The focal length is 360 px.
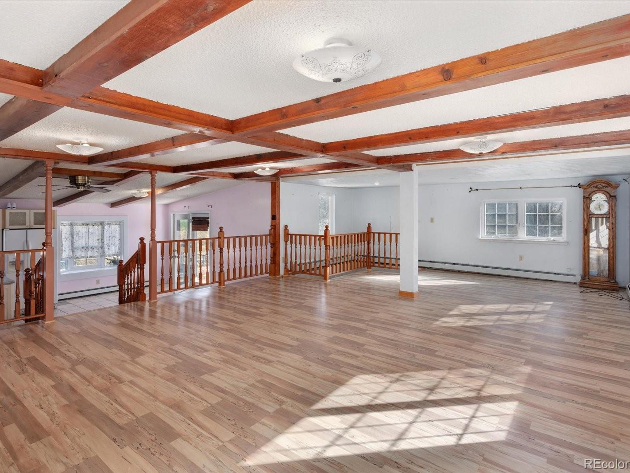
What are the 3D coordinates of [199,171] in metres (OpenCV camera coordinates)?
(-1.93, -1.08, 5.91)

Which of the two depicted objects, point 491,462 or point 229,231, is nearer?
point 491,462

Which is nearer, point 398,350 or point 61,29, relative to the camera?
point 61,29

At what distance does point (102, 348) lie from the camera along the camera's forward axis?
11.4 feet

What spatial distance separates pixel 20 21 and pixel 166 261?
8442 mm

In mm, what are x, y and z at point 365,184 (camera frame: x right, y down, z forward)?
(1237, -1279, 8883)

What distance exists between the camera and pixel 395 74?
83.1 inches

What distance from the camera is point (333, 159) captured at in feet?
15.0

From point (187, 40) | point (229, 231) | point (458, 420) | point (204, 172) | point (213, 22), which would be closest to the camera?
point (213, 22)

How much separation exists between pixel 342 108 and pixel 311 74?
0.71 metres

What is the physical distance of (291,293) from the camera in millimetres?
6091

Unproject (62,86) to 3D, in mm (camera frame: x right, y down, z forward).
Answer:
(-1336, -794, 1841)

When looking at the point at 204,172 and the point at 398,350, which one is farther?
the point at 204,172

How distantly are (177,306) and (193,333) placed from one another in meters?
1.38

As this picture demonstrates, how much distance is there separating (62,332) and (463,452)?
4137 mm

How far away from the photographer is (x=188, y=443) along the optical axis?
206 centimetres

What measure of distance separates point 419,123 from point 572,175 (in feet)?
17.0

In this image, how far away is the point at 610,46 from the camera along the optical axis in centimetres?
157

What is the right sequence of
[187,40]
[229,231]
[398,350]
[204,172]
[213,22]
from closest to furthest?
[213,22]
[187,40]
[398,350]
[204,172]
[229,231]

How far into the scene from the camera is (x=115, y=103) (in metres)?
2.27

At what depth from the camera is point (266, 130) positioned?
2.95m

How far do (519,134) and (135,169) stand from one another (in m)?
5.24

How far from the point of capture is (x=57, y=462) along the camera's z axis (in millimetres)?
1864
